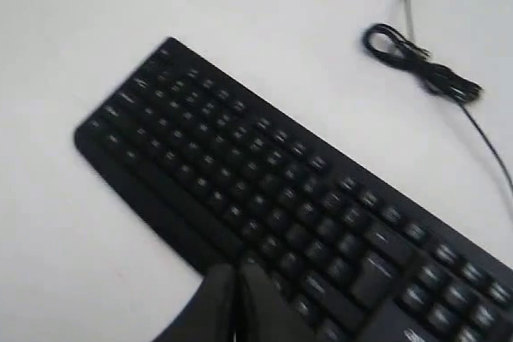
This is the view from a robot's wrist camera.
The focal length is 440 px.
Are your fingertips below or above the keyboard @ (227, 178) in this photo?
below
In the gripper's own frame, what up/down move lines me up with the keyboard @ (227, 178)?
1.5 inches down
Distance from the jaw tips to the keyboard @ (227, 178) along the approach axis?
9.3 inches
